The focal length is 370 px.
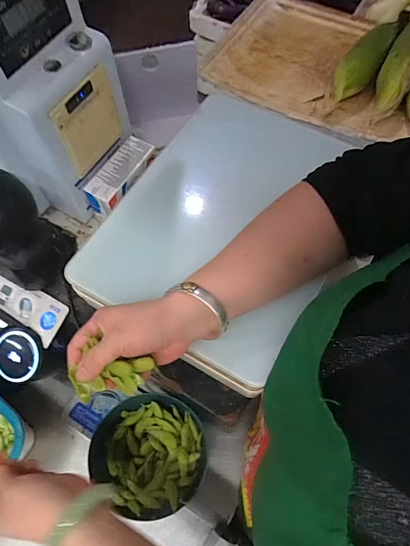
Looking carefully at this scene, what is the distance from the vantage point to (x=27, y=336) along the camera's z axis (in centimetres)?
50.0

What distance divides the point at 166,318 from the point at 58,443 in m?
0.358

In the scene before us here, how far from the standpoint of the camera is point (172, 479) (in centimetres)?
44.7

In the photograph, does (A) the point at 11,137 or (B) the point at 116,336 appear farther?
(A) the point at 11,137

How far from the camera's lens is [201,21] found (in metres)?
1.281

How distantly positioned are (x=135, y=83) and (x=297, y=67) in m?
0.470

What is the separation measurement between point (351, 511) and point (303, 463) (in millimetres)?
49

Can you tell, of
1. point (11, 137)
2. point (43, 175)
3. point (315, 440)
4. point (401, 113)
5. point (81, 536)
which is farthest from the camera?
point (401, 113)

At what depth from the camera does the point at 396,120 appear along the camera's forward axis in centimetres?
73.3

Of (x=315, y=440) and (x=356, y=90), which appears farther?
(x=356, y=90)

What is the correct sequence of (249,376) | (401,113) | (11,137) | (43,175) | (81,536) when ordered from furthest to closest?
1. (401,113)
2. (43,175)
3. (11,137)
4. (249,376)
5. (81,536)

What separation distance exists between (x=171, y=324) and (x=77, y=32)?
13.24 inches

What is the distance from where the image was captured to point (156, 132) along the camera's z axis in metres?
0.687

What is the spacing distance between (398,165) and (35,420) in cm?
58.4

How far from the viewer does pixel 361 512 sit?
186mm

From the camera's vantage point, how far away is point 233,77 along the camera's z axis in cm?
88.4

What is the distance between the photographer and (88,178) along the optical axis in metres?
0.510

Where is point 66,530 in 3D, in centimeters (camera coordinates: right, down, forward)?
(-11.4, 21.3, 28.0)

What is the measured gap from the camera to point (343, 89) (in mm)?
775

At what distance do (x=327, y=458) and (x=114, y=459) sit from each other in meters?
0.365

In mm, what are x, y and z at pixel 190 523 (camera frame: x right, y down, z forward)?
(-20, 348, 471)

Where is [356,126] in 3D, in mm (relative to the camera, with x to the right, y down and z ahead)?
(290, -272, 753)

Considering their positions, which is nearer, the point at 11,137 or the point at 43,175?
the point at 11,137
